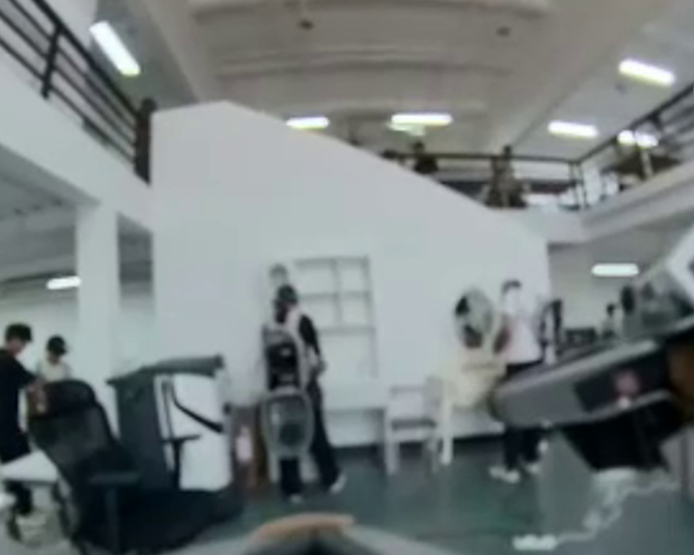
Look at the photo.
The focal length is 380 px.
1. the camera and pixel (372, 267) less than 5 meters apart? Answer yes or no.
yes
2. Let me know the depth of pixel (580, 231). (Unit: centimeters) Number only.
552.0
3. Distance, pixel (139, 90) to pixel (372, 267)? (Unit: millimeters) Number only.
5186
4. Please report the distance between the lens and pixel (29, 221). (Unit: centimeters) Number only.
303.3
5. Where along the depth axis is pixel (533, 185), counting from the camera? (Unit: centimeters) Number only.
586.6
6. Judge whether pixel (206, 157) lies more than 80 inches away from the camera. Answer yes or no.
yes
